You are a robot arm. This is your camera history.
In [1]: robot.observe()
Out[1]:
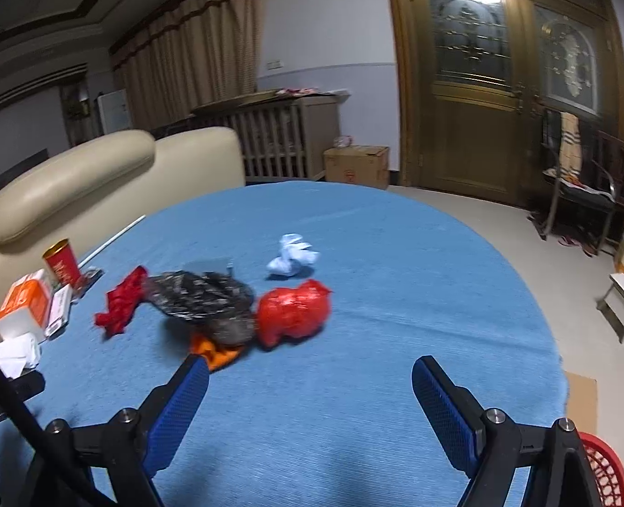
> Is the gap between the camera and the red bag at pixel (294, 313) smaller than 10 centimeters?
no
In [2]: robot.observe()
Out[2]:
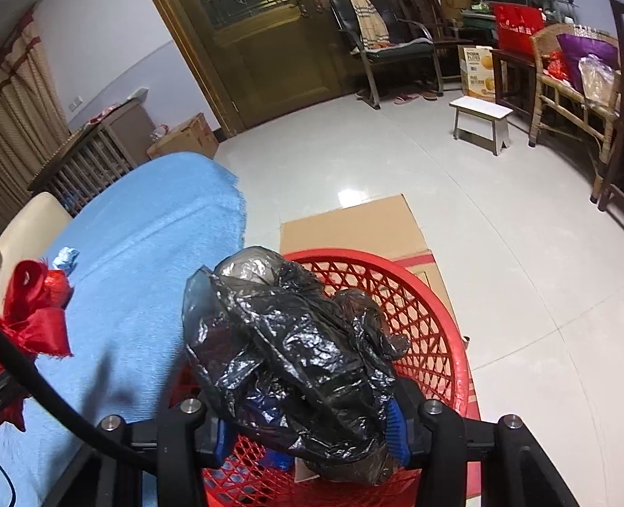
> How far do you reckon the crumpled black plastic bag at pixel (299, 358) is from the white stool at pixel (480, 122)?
150.3 centimeters or so.
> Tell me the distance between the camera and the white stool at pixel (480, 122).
Roughly 111.5 centimeters.
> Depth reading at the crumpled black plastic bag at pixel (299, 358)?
Close to 7.4 centimeters.
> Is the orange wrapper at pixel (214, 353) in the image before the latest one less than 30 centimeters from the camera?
yes
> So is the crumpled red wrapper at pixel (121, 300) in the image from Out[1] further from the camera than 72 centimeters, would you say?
no
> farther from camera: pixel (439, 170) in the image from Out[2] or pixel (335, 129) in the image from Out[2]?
Looks like pixel (335, 129) in the image from Out[2].
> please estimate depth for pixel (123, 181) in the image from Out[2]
I'd estimate 57.3 centimeters.
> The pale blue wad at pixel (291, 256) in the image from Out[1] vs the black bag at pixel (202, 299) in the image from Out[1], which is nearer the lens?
The black bag is closest.
